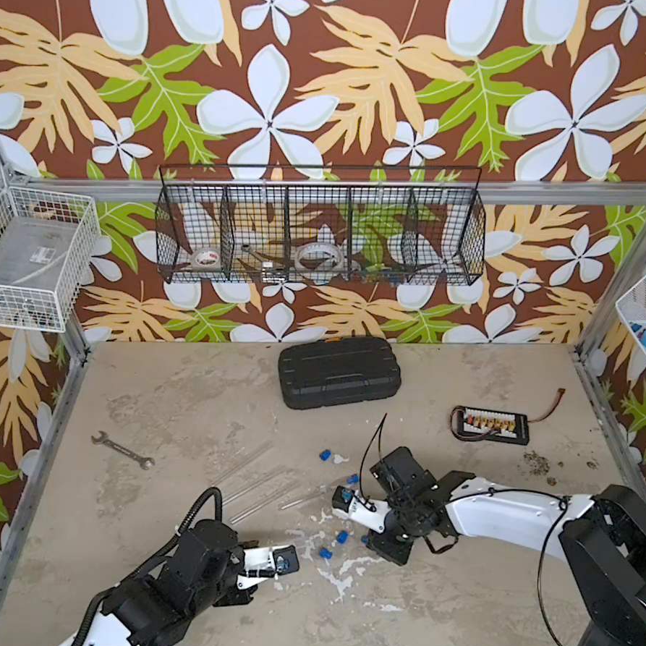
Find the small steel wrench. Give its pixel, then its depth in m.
(102, 438), 1.076 m
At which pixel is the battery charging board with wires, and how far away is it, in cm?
(469, 422), 107.9 cm
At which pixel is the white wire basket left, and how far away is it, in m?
(19, 254), 0.870 m
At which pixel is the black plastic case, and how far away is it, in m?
(330, 371), 1.102 m
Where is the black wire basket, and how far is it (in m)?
(254, 225), 1.018 m
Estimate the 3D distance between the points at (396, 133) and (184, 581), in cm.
76.9
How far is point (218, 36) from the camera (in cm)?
77.5
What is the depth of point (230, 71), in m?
0.808
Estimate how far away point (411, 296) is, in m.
1.173
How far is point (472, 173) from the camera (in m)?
0.922
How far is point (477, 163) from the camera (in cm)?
93.0
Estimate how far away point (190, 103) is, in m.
0.847
